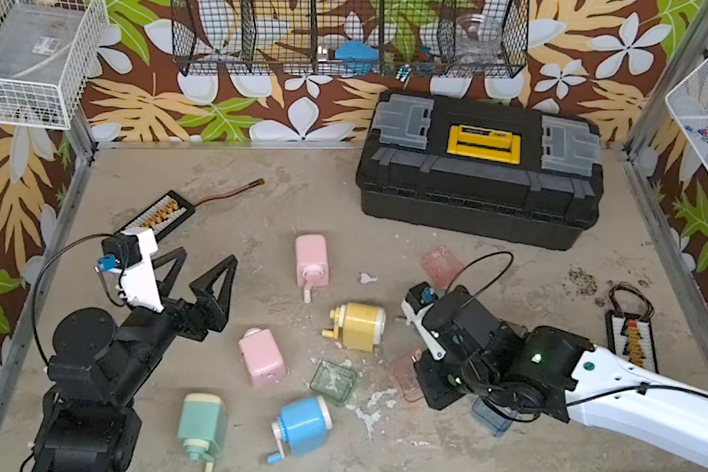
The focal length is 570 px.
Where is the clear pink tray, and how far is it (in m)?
(441, 264), 1.041 m
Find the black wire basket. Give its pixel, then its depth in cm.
(364, 14), 100.2 cm
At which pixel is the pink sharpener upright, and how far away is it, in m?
(310, 248), 0.972 m
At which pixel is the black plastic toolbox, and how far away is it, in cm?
(510, 171), 95.1 cm
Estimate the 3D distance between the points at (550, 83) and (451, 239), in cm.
38.2
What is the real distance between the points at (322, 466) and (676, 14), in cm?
97.4
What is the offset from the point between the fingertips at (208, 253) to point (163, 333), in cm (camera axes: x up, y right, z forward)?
-8.0, -3.2, -8.4
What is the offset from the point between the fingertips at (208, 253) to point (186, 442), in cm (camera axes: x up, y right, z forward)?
-26.6, -4.6, 7.5
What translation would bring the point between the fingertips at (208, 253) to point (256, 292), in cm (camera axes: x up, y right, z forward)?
-9.4, 2.0, 29.9
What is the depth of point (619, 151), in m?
1.253
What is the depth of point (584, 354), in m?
0.557
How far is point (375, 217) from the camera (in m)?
1.100
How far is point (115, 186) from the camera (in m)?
1.179
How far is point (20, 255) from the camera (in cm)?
102.8
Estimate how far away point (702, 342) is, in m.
0.972
